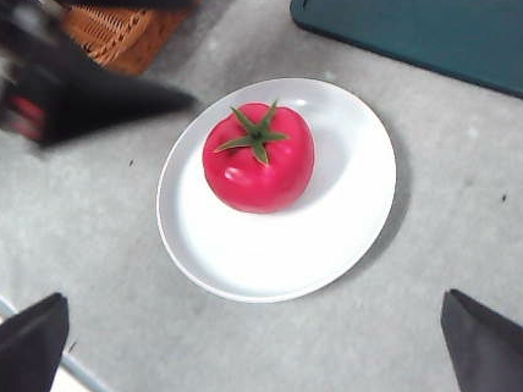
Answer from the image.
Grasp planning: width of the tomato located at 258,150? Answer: 7.7 centimetres
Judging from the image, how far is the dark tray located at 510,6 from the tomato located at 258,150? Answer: 24.0 centimetres
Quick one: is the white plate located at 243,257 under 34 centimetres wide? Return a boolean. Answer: true
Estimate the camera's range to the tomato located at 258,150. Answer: 37.1 centimetres
